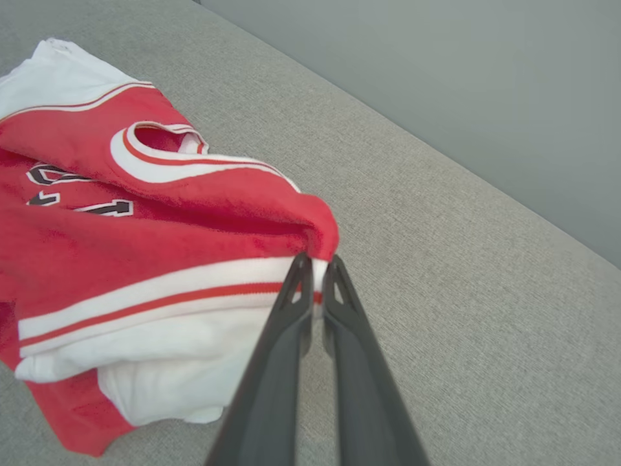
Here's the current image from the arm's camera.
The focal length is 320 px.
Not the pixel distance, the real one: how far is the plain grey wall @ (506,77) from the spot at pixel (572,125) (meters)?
0.093 m

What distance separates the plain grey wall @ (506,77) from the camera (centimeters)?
37.7 cm

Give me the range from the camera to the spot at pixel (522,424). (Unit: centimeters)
20.4 cm

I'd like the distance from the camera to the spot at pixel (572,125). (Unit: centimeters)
36.1 cm

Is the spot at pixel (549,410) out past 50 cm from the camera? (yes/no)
no

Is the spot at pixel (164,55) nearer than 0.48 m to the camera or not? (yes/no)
yes

